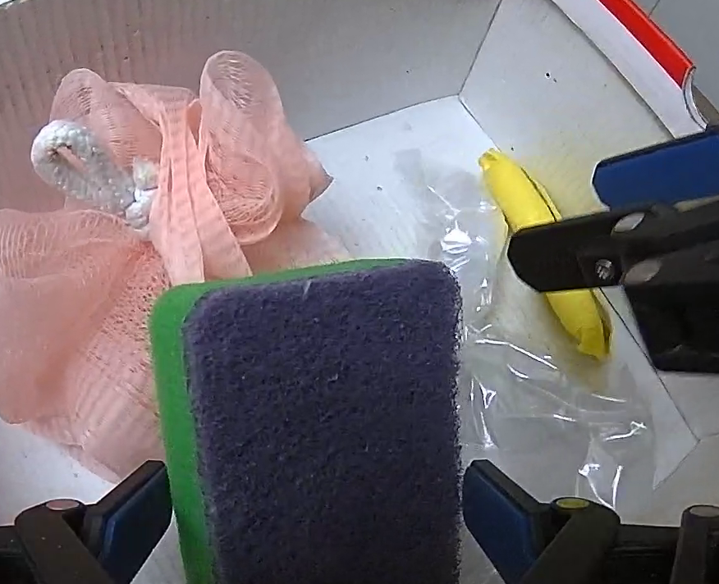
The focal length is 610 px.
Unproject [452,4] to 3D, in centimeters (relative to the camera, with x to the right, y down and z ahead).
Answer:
(3.9, -11.7, 23.0)

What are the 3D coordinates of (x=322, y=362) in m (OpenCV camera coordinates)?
(-0.007, 0.013, 0.118)

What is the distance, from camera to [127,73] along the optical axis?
0.17m

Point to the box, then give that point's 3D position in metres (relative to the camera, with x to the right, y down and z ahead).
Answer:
[128, 49], at (-0.068, -0.074, 0.166)

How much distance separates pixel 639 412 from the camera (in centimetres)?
23.2

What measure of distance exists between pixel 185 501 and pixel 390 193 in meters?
0.17

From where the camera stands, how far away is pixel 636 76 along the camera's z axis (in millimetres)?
195

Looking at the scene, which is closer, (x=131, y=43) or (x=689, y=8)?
(x=131, y=43)

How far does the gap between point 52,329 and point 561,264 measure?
5.02 inches

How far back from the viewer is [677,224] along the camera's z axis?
0.11m

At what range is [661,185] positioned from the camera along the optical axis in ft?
0.55

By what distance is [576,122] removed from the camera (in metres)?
0.23

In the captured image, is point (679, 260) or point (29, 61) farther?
point (29, 61)

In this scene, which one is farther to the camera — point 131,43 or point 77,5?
point 131,43

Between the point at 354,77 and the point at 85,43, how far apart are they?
11.6 cm

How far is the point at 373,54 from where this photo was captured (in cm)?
23.4

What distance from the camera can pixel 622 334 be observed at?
24.9 cm

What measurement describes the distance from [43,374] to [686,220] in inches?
5.73
